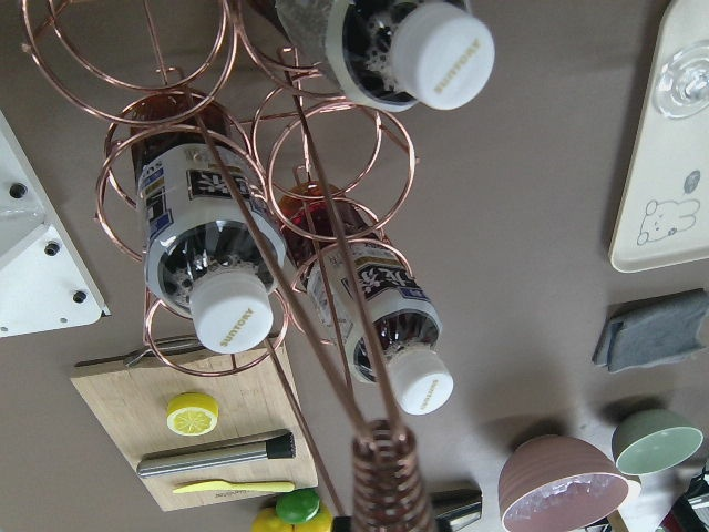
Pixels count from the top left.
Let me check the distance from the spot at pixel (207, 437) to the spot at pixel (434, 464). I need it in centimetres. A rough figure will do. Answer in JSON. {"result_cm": 37}
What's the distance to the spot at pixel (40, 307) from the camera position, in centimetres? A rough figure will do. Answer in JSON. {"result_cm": 51}
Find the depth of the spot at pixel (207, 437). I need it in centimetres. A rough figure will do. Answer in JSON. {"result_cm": 67}
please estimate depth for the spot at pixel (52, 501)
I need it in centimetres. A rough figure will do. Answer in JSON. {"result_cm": 75}
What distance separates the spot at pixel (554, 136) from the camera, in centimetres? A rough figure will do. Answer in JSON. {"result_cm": 47}
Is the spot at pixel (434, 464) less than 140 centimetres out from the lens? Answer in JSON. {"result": true}
